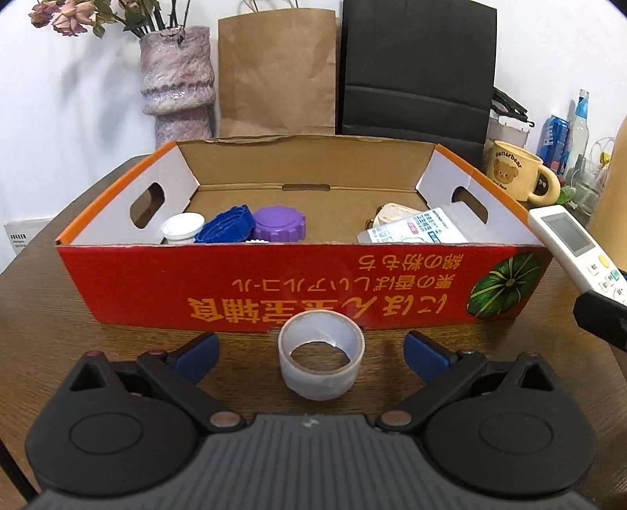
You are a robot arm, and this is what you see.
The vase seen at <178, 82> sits 14.0 inches from the camera.
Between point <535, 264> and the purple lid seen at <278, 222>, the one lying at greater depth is the purple lid seen at <278, 222>.
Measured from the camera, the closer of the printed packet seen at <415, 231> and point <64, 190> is the printed packet seen at <415, 231>.
